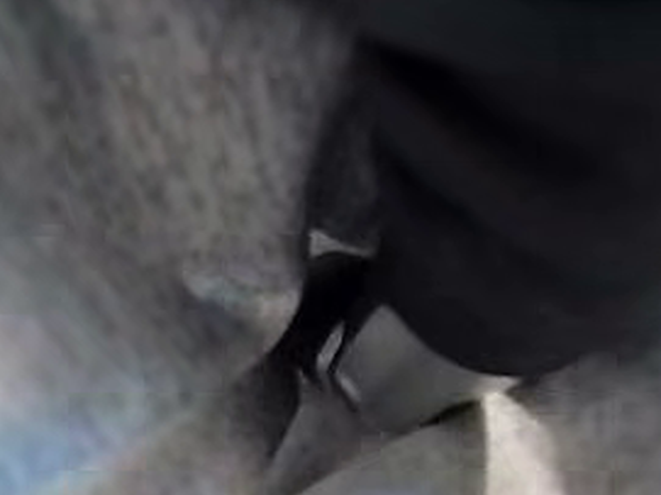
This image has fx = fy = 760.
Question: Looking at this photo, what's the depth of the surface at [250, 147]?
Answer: 7.4 centimeters

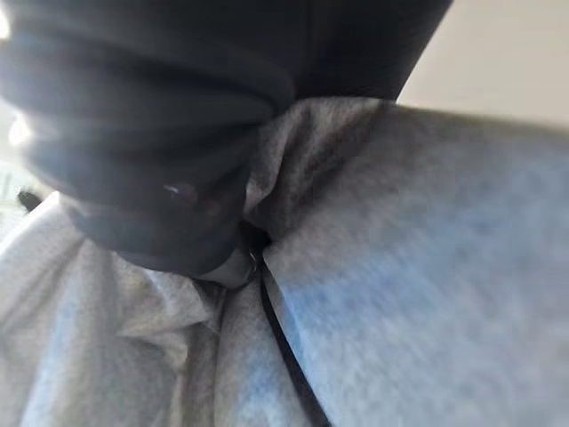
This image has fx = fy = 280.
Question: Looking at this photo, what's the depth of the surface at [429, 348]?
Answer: 5.7 centimeters

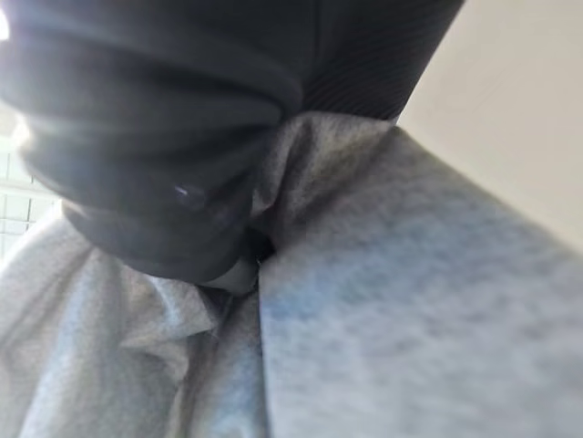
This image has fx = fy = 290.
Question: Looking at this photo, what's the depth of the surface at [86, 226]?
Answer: 6.3 centimeters

